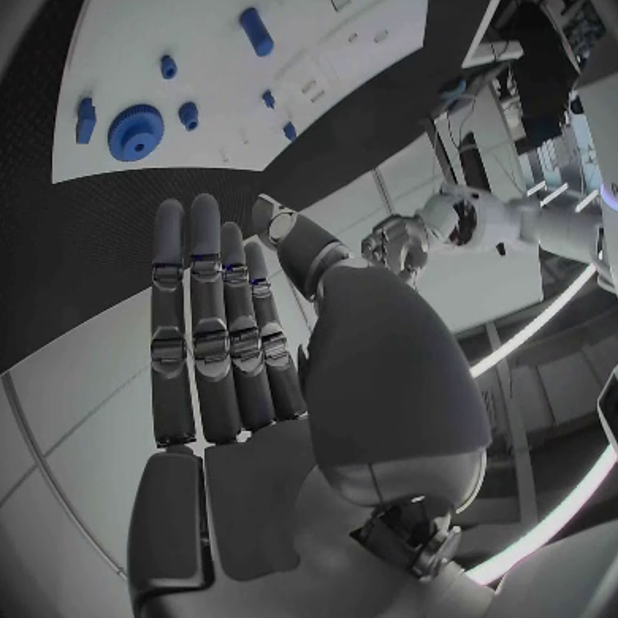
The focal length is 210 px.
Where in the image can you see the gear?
(135, 130)

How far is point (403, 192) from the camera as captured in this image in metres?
1.356

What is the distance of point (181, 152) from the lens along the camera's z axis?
238 millimetres

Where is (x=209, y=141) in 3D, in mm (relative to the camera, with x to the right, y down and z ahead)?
(-147, -195, 258)

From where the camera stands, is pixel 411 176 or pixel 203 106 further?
pixel 411 176

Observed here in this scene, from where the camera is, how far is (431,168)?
3.891 ft

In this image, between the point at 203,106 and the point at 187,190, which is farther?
the point at 187,190

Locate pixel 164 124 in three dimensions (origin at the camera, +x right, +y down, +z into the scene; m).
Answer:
(-0.167, -0.165, 0.174)

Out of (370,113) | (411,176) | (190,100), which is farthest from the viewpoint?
(411,176)

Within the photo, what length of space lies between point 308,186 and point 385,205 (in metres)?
0.851

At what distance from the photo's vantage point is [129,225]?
299 mm

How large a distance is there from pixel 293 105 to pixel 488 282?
1.706 m

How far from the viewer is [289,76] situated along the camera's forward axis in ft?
0.702

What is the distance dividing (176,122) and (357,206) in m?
1.534

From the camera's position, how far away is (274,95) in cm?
24.1

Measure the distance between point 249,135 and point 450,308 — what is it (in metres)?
1.722

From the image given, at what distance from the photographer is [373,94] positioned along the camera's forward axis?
0.365 meters

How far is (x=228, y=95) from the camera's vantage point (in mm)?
199
